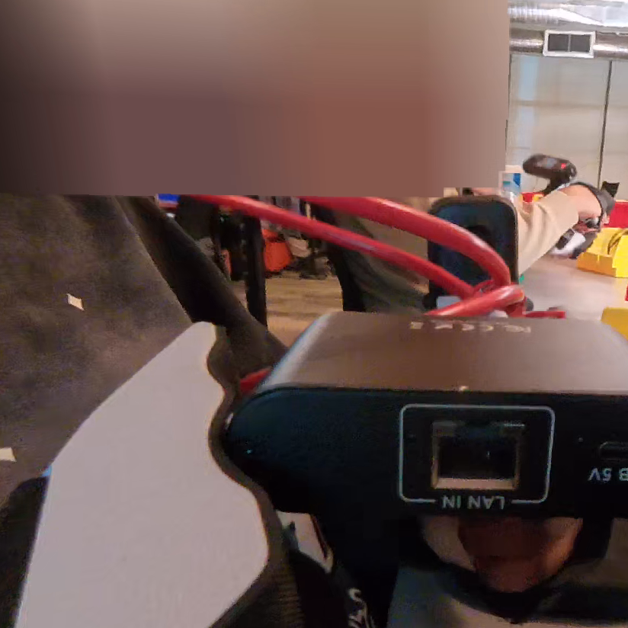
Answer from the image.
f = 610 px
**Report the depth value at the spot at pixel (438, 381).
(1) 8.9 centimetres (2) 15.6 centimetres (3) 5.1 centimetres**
1

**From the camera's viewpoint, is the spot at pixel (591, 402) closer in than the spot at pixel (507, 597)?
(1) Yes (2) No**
1

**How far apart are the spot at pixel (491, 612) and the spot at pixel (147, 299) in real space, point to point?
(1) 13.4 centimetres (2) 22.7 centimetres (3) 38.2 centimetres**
2

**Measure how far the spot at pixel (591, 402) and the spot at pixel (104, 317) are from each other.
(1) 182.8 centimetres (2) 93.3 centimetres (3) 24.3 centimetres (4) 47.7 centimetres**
3

